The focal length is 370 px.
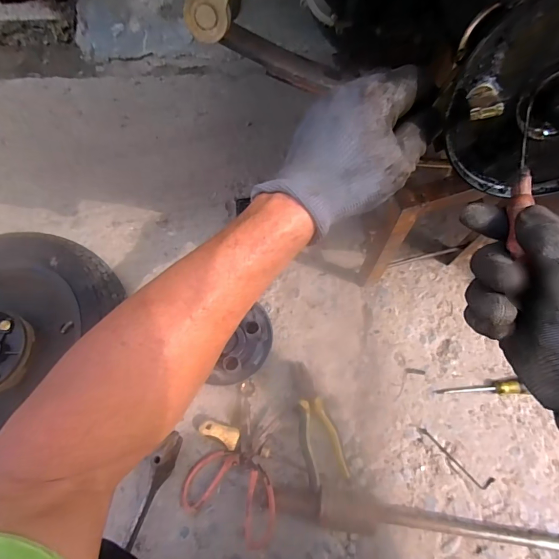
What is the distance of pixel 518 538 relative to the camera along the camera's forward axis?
52.0 cm

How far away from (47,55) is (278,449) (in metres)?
1.18

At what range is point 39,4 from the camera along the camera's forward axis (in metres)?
1.09

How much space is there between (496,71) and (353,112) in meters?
0.09

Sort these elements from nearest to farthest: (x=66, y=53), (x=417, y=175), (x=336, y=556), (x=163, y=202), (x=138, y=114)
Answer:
(x=417, y=175) → (x=336, y=556) → (x=163, y=202) → (x=138, y=114) → (x=66, y=53)

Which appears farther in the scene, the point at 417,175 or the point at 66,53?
the point at 66,53

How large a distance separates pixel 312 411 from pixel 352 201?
433 millimetres

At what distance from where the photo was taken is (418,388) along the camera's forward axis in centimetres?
61.5

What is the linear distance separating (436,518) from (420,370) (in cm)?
21.5

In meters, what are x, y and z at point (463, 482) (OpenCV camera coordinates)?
(0.284, 0.312, 0.565)

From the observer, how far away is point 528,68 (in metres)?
0.23

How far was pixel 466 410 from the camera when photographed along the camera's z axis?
0.60 metres

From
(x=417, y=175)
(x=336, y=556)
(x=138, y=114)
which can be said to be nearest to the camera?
(x=417, y=175)

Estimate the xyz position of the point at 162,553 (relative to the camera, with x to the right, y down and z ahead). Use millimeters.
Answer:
(-172, 402, 540)

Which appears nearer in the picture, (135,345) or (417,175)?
(135,345)

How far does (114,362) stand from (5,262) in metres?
0.59

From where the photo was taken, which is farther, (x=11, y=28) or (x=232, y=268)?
(x=11, y=28)

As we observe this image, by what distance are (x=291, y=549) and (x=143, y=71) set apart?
1.07 metres

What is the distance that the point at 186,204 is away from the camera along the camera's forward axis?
2.524ft

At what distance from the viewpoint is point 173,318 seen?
231 mm

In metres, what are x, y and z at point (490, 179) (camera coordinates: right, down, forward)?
(0.163, -0.077, 0.283)

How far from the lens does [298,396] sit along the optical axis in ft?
2.05

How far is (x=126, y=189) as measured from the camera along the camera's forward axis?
0.80 m
